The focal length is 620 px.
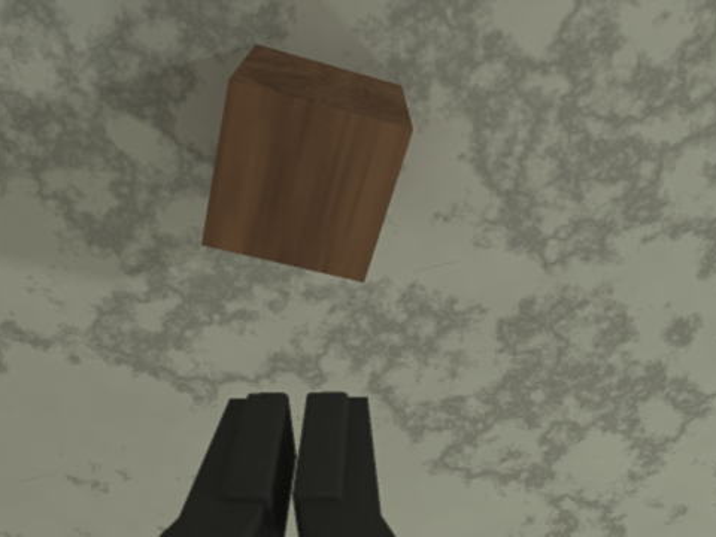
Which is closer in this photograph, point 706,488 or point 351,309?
point 351,309

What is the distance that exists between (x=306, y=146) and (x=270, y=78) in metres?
0.02

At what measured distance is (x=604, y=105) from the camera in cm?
20.8

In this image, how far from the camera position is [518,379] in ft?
0.88

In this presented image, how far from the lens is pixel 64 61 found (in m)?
0.20

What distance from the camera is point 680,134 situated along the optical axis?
0.21m

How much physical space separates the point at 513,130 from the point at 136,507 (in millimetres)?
251

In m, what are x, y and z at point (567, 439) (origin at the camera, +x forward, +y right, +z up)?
(0.286, 0.098, -0.080)

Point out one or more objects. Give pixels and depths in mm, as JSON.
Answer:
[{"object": "cube", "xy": [306, 163], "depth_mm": 167}]

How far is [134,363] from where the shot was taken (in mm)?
263

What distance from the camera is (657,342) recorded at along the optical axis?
0.26 metres

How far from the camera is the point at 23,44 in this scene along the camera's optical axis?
19.9cm

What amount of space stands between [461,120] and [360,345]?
0.10 m

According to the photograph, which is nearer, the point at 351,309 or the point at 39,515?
the point at 351,309

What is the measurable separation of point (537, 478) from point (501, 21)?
21.3 centimetres

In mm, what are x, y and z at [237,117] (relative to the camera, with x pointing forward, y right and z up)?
(161, -31, 39)

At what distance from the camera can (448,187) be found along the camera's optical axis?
0.731 ft
